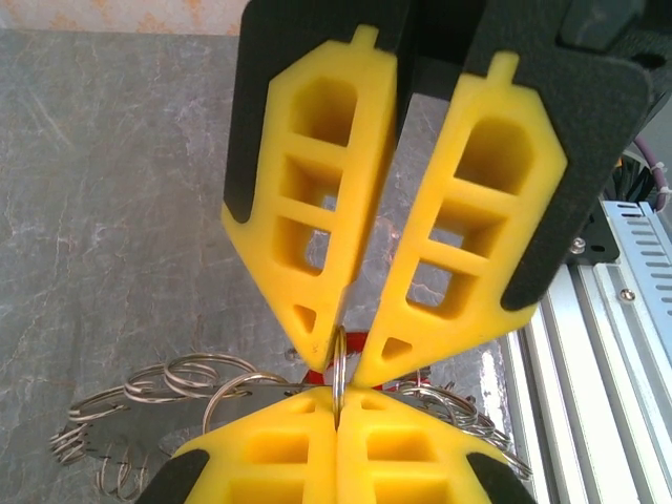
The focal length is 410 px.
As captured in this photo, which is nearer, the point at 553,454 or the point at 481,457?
the point at 481,457

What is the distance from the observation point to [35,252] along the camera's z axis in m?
0.345

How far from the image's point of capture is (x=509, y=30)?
57mm

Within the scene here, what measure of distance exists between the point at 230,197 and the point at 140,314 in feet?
0.884

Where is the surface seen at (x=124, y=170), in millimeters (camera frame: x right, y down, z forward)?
(-203, -81, 403)

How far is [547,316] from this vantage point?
30.5 centimetres

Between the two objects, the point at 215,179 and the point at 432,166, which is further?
the point at 215,179

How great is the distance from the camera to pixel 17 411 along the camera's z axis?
268 mm

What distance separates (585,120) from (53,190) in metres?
0.447

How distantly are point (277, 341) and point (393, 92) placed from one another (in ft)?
0.821

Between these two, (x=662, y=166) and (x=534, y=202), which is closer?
(x=534, y=202)

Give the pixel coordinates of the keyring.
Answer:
(201, 397)

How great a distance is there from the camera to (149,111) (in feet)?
1.507

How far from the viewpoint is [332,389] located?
0.276 feet

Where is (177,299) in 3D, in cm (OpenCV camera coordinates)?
(-11.7, 3.6, 31.6)

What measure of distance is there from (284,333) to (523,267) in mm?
247

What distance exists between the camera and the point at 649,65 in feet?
0.270

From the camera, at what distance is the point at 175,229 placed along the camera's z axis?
358 mm
